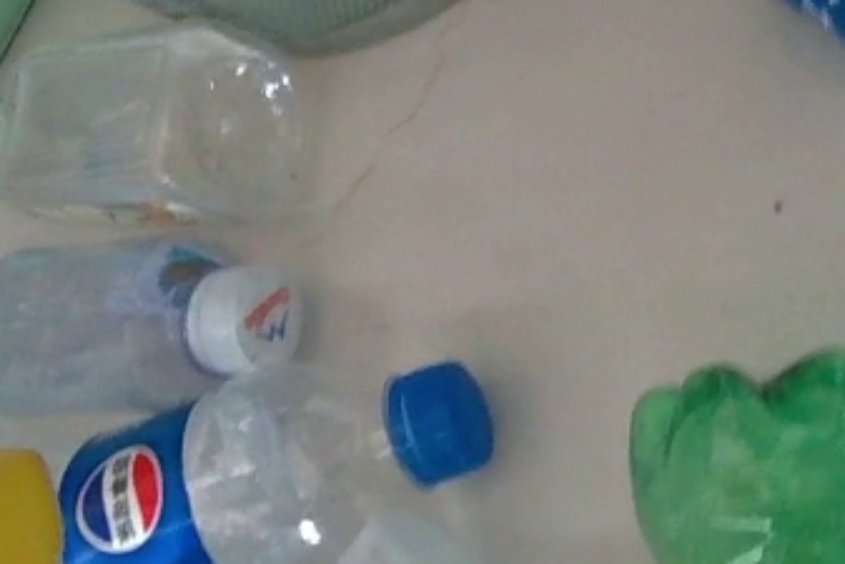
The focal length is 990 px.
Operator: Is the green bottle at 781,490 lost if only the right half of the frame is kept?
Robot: No
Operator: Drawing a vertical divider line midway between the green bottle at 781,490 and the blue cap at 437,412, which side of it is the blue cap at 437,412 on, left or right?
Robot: Left
